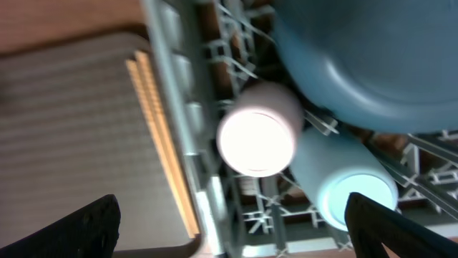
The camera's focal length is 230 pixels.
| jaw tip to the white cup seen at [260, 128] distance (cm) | 7.7 |
